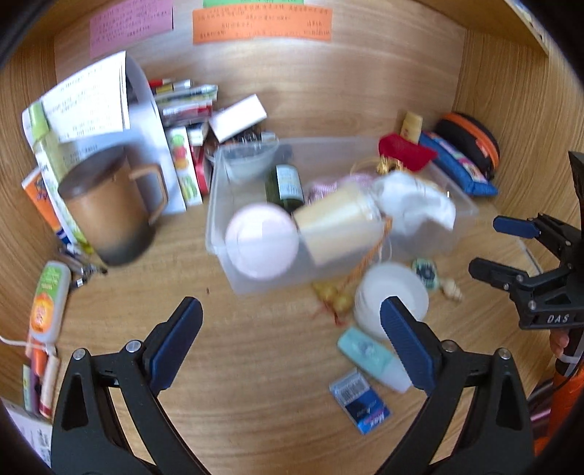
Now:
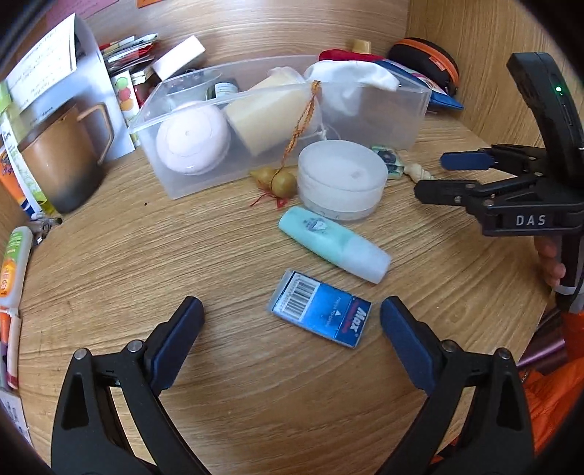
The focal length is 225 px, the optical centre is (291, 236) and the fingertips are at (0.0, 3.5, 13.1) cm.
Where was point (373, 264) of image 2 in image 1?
[402, 381]
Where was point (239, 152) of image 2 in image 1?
[303, 262]
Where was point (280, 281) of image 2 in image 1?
[333, 386]
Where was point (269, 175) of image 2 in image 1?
[332, 294]
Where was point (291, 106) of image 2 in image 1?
[363, 238]
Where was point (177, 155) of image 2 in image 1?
[247, 261]
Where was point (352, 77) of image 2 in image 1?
[418, 204]
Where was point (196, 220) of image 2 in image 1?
[262, 323]
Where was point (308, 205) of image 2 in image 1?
[361, 326]
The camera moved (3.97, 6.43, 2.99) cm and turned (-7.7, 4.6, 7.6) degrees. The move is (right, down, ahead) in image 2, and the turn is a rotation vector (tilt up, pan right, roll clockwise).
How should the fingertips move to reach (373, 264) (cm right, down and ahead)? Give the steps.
Match in image 1: (402, 381)
Lens distortion: too large to triangulate
Depth by eye ~ 11.9 cm
Right of the camera ~ 4.6 cm
Down from the camera ~ 1.6 cm
Offset = (right, down, depth) - fingertips = (4.6, 1.6, 11.9) - (0.0, 3.5, 13.1) = (4.6, -1.9, -1.2) cm
Would closing now pinch that exact spot? no
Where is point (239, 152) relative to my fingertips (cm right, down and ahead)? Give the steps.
Match in image 1: (303, 262)
Lens distortion: too large to triangulate
Depth by eye ~ 15.9 cm
Right of the camera ~ -4.0 cm
Down from the camera ~ -6.4 cm
Offset = (right, down, depth) - fingertips = (-4.0, -6.4, 15.9) - (0.0, 3.5, 13.1) = (-4.0, -9.9, 2.8) cm
Would closing now pinch that exact spot? no
